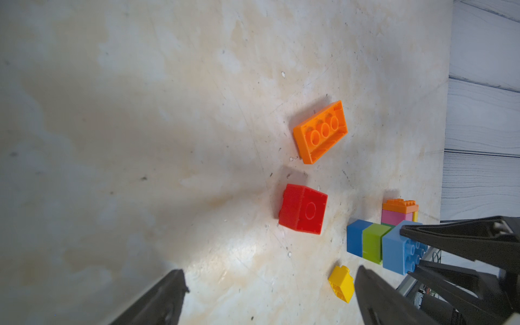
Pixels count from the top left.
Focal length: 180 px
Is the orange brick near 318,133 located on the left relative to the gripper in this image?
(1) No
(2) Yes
(1)
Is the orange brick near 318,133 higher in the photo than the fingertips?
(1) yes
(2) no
(1)
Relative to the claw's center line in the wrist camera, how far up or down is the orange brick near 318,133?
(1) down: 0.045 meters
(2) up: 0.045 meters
(2)
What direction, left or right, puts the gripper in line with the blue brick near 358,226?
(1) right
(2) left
(1)
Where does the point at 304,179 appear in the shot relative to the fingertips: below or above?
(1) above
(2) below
(1)
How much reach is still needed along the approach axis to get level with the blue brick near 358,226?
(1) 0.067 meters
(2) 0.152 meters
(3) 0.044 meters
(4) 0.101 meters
(4)
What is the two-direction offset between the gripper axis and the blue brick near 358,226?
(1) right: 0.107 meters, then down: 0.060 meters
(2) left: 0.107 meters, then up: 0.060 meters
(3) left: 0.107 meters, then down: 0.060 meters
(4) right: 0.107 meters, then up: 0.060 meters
(1)
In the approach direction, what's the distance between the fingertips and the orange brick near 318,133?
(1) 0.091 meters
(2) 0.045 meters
(1)
